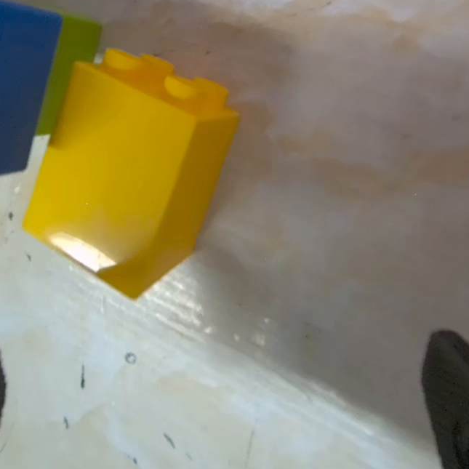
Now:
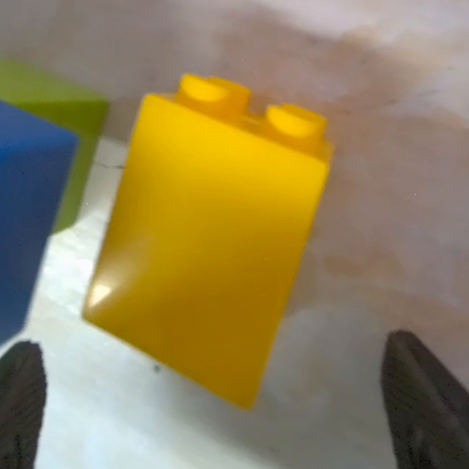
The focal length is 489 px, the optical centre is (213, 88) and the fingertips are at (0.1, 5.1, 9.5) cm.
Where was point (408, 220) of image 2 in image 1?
[343, 101]
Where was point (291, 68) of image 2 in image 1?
out of view
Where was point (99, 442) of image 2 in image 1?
[99, 309]
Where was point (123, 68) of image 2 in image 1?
out of view
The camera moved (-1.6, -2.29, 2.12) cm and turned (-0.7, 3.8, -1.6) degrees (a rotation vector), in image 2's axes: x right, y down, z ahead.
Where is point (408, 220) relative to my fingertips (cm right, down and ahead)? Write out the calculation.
In image 1: (343, 101)
Lens distortion: small
Corrected for the turn = (343, 101) rotated by (0.7, -3.8, 1.6) degrees = (308, 98)
Disparity in y = 98 - 220 = -122 px
Pixels from centre = 98 - 88 = 10 px
Depth = (focal length * move down - pixels from centre * move ahead) / disparity = (489 * (-2.29) - 10 * 2.12) / (-122) = (-1119.81 - 21.2) / (-122) = -1141.01 / (-122) = 9.4 cm
Right of the camera = (x - centre x) * depth / focal length = (408 - 213) * 9.4 / 489 = 3.7 cm
Down from the camera = (y - centre y) * depth / focal length = (220 - 88) * 9.4 / 489 = 2.5 cm
Offset = (right, down, depth) - fingertips = (3.7, 2.5, 9.4) - (0.1, 5.1, 9.5) = (3.6, -2.6, -0.1) cm
Between the fingers? no
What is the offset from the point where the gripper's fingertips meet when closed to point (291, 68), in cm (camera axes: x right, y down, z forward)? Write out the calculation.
In image 1: out of view, so can't triangulate
Depth ≈ 10.7 cm
Right of the camera = (x - centre x) * depth / focal length = (291 - 213) * 10.7 / 489 = 1.7 cm
Down from the camera = (y - centre y) * depth / focal length = (68 - 88) * 10.7 / 489 = -0.4 cm
Offset = (right, down, depth) - fingertips = (1.7, -0.4, 10.7) - (0.1, 5.1, 9.5) = (1.6, -5.5, 1.2) cm
Between the fingers? no
